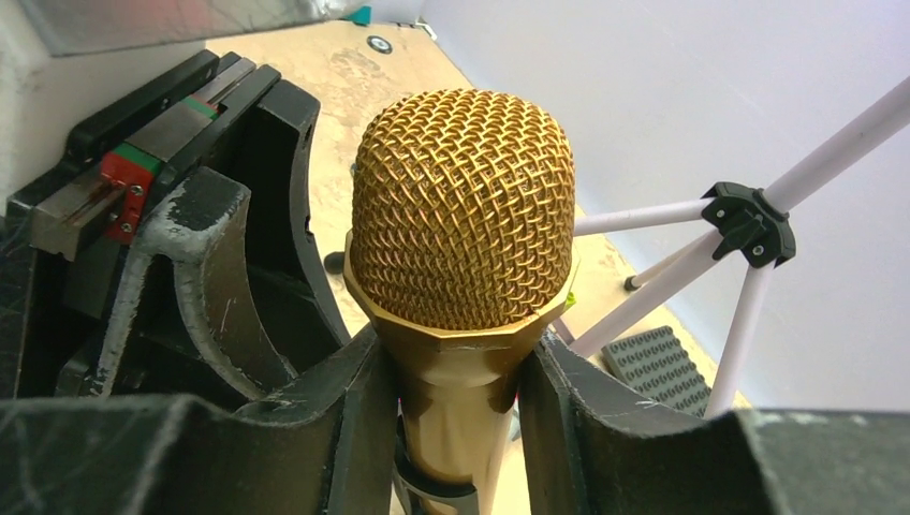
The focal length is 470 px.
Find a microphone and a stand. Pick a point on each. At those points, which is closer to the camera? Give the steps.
Microphone: at (463, 263), depth ≈ 7.9 cm
Stand: at (747, 211), depth ≈ 28.6 cm
Depths: 7.9 < 28.6
Closer: microphone
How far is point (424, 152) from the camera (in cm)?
7.8
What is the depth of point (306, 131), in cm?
12.1
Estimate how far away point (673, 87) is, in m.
0.596
